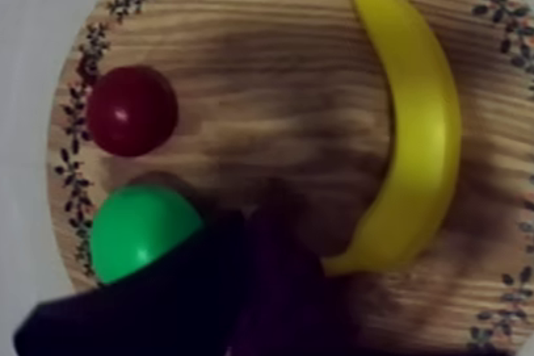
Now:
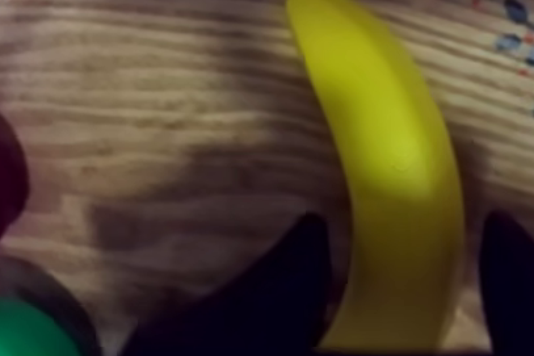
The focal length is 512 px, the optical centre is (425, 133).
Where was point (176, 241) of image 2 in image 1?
[281, 145]
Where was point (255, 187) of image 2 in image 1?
[334, 105]
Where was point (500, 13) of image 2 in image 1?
out of view
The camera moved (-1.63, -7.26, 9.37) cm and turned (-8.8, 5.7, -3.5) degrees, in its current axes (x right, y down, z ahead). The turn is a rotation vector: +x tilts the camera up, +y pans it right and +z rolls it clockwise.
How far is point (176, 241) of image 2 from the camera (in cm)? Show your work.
Same point in image 1: (281, 145)
Lens distortion: too large to triangulate
Estimated depth ~ 15.0 cm
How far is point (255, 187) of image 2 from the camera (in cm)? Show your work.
Same point in image 1: (334, 105)
Lens distortion: too large to triangulate
Estimated depth ~ 15.1 cm
